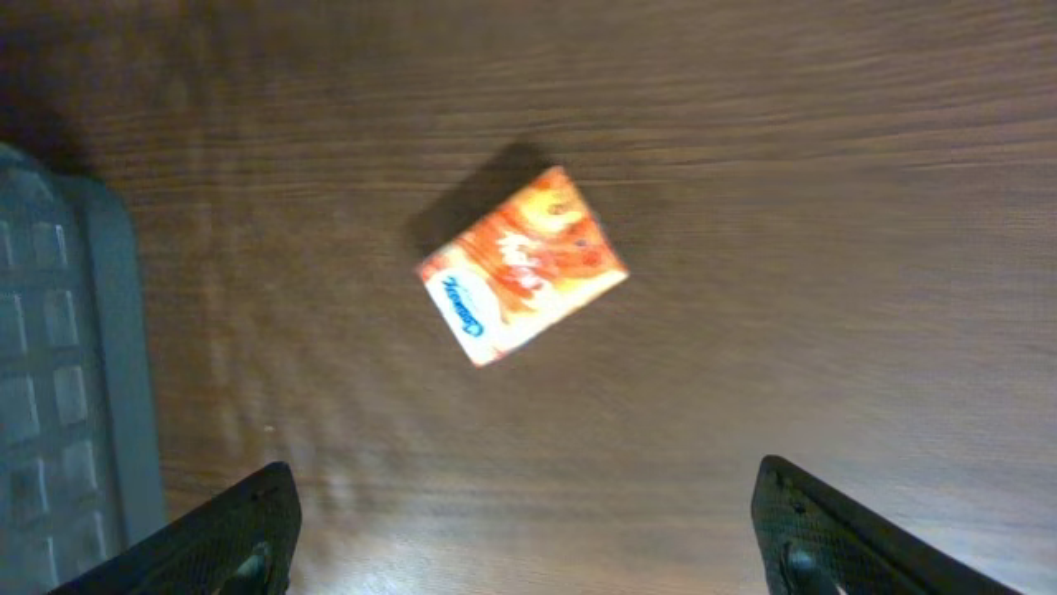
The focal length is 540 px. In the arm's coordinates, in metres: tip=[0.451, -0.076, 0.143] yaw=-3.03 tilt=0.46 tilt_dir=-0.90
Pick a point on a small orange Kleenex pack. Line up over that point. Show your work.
Small orange Kleenex pack: pixel (530, 263)
Spot straight below the gripper: (611, 351)
Offset right in the image ≈ -0.030 m
Offset up in the image ≈ 0.039 m
Image right, in the arm's axes = (cos(yaw), sin(yaw)) = (cos(-3.03), sin(-3.03)) = (-0.994, -0.111)
Image up, in the arm's axes = (-sin(yaw), cos(yaw)) = (0.111, -0.994)
Move = offset right × image right + offset up × image up = -0.030 × (-0.994, -0.111) + 0.039 × (0.111, -0.994) = (0.034, -0.035) m
Goal = tip + move = (0.451, -0.076) + (0.034, -0.035) = (0.485, -0.111) m
Distance to move = √(0.034² + (-0.035)²) = 0.049 m
Lined up before moving (within 0.02 m)? 0.049 ≥ 0.02, so no
